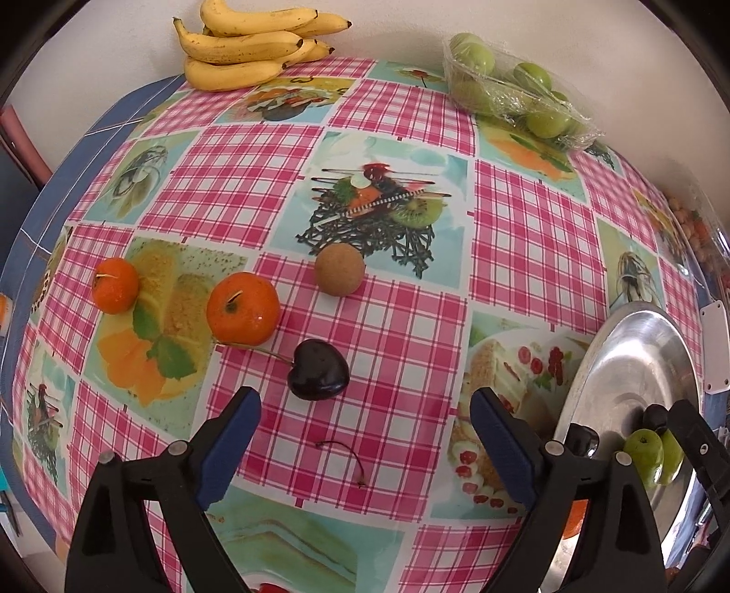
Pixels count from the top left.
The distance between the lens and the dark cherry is 5 in.
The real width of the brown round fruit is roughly 1 in.
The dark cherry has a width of 1 in.
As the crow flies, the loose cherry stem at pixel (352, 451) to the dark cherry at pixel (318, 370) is 2 in.
